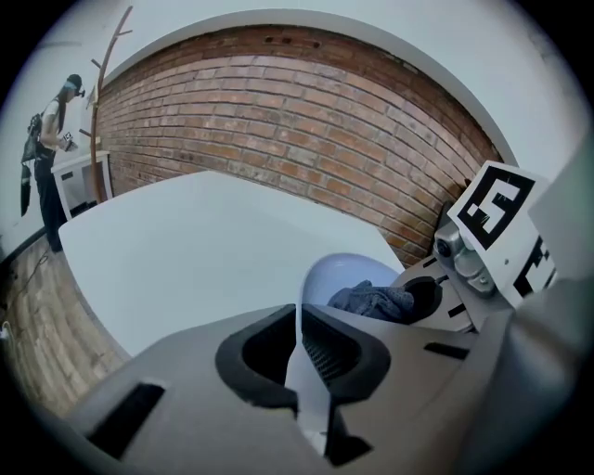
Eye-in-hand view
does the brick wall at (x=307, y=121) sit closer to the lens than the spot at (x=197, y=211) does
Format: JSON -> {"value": false}
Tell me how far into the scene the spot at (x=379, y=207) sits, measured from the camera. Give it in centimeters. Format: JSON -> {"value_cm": 54.8}
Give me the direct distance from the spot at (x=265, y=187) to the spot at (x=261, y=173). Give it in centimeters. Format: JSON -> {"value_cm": 6.5}
